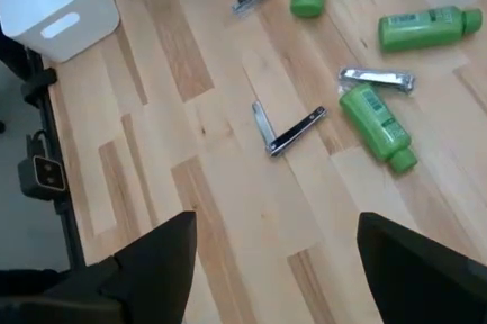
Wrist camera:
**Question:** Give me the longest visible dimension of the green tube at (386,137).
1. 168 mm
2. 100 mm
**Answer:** 2.

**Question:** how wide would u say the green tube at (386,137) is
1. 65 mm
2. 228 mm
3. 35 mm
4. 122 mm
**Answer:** 3.

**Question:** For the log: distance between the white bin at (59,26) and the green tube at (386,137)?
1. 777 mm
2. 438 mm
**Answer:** 2.

